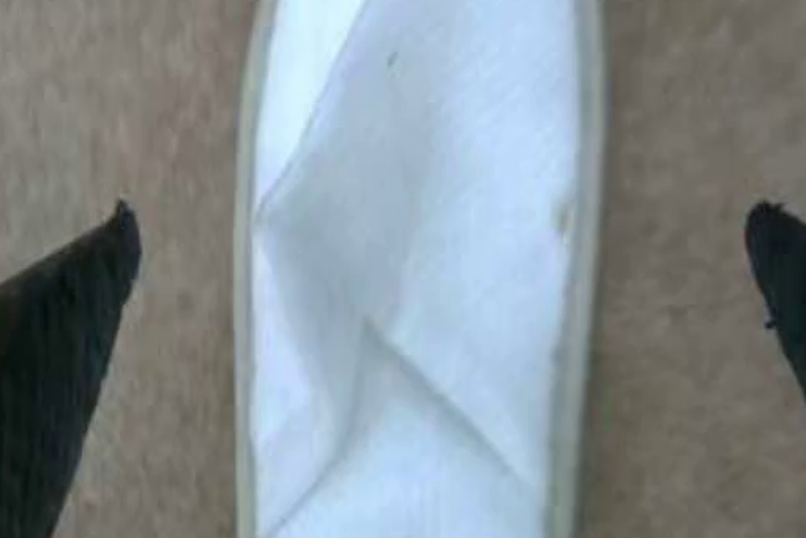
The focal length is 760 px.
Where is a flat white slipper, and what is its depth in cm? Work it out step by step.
Position in the image: (417, 305)
Edges: (234, 259), (595, 275)
Size in pixels = √((595 - 234)² + (275 - 259)²) = 361 px
Real size ≈ 9.6 cm
Distance = focal length · real size / size in pixels = 760 · 9.6 / 361 = 20.2 cm
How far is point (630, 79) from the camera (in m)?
0.22
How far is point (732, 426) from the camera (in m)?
0.19
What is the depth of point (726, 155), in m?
0.21
